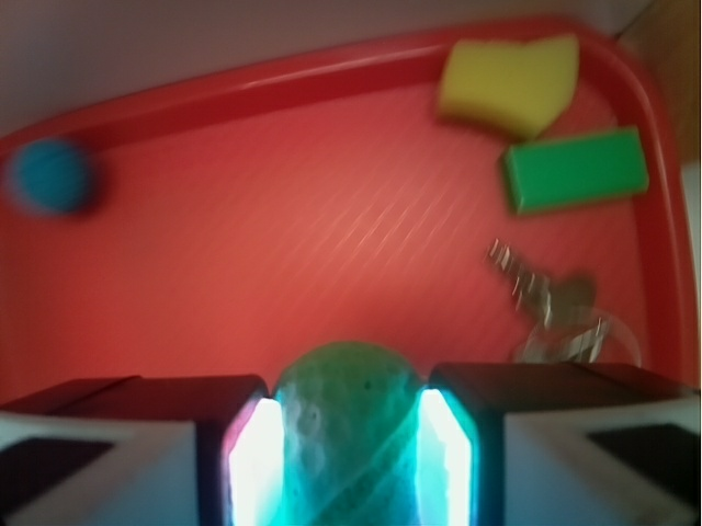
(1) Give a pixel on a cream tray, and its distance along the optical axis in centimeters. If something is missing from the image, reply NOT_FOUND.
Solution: NOT_FOUND
